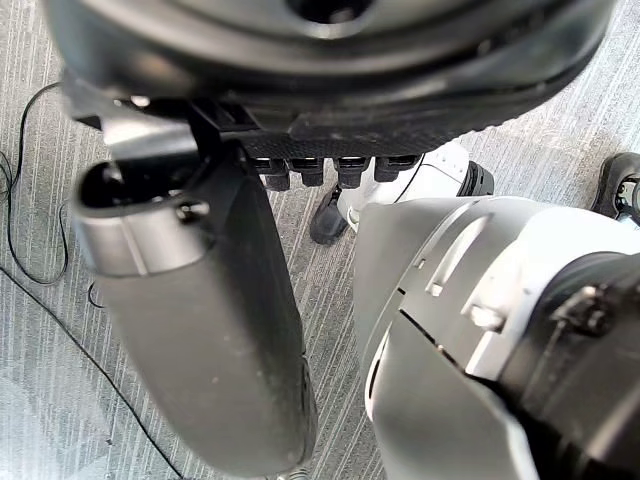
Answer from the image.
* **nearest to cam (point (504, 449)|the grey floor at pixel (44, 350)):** point (504, 449)
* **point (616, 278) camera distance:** 115 mm
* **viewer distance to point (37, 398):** 908 mm
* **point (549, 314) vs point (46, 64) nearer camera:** point (549, 314)
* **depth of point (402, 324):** 143 mm
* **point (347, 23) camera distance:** 38 mm
